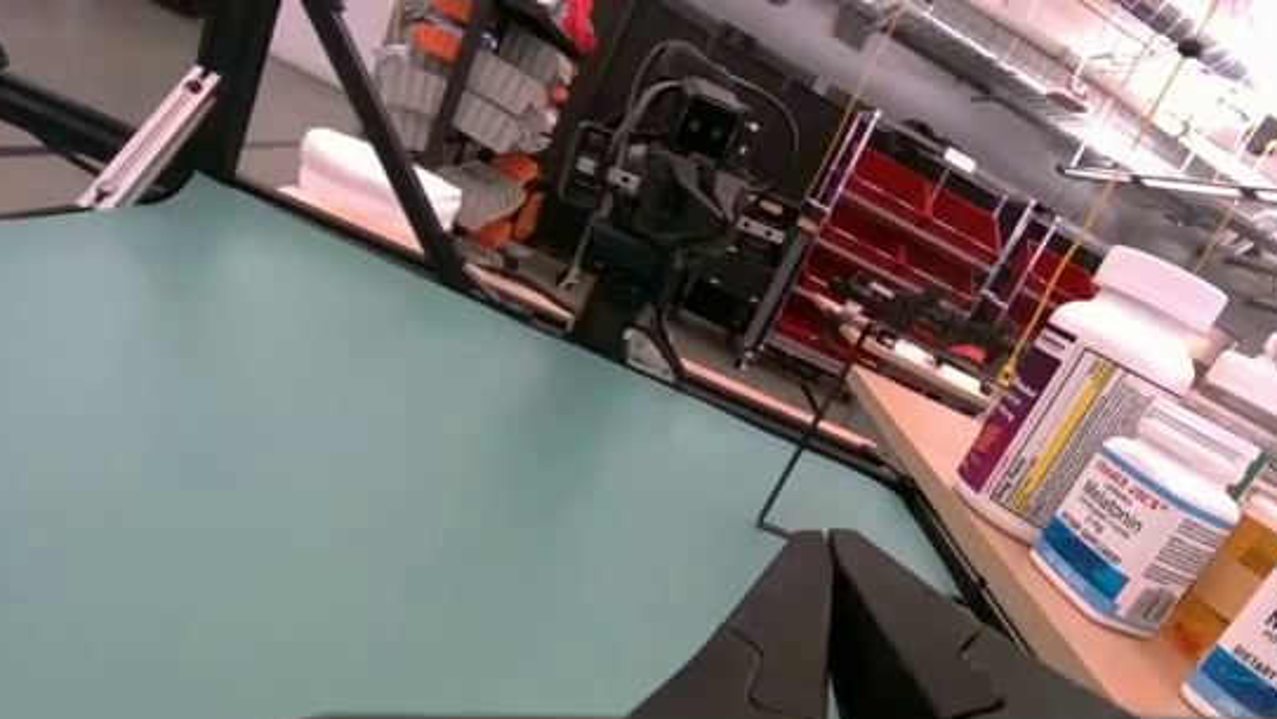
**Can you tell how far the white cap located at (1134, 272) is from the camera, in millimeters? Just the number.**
313

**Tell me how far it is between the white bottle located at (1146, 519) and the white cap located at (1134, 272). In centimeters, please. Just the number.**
10.7

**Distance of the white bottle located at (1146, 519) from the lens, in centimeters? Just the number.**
27.2

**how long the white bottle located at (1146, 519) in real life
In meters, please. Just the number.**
0.080

